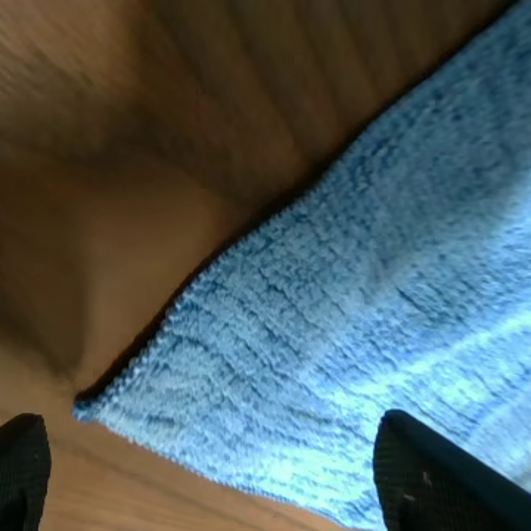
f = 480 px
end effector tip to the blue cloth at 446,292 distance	87 mm
